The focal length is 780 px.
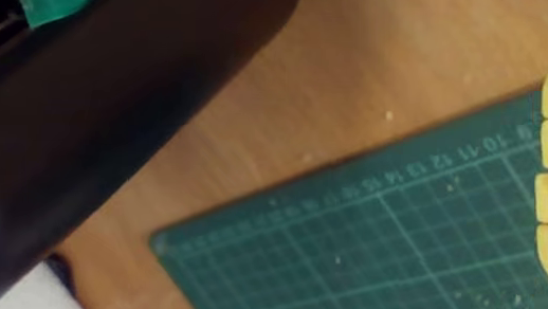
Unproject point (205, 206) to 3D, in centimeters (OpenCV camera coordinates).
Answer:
(-4.7, 3.7, 56.1)

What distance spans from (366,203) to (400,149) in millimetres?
45

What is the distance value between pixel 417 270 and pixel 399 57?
139mm

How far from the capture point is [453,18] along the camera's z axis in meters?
0.42

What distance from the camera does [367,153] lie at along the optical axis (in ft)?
1.57

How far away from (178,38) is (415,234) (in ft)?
0.81

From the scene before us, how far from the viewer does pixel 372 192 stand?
489mm

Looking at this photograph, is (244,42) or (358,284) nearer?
(244,42)

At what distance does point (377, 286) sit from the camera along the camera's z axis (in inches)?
20.64

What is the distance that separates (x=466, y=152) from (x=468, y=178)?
16 millimetres

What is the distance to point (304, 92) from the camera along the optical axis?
47.6 cm

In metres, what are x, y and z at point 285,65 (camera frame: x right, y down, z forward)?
(0.007, -0.052, 0.472)

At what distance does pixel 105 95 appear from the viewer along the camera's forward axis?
0.26 meters

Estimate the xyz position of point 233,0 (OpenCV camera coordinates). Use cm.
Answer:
(-1.6, -6.3, 32.9)

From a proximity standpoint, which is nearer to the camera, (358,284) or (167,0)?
(167,0)

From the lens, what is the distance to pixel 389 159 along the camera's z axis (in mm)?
472

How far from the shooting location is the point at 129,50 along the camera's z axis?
266mm

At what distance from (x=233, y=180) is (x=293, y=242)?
58 millimetres

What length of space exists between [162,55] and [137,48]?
0.02 m

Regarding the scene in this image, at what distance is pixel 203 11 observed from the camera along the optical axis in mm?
309
